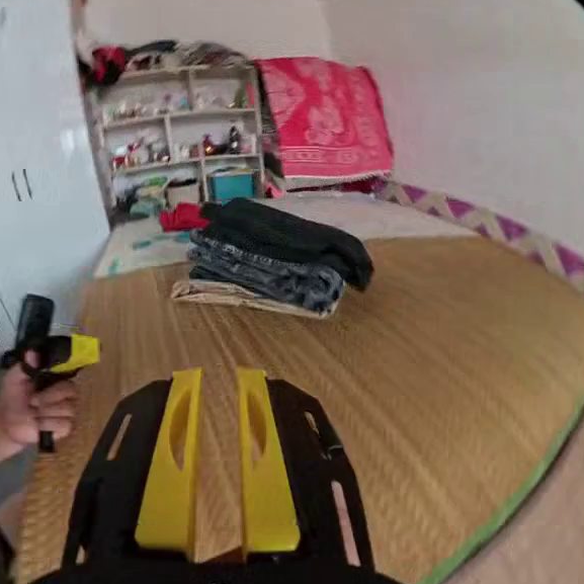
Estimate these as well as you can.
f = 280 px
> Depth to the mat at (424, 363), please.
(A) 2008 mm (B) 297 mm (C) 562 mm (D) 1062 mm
C
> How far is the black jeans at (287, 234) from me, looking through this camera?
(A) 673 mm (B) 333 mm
A
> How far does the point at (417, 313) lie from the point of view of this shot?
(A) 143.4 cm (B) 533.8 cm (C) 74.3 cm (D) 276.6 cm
C
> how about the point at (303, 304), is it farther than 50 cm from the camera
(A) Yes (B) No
A
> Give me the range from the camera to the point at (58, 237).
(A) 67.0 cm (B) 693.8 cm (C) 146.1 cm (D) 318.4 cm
C
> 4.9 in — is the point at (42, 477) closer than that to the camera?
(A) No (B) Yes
A
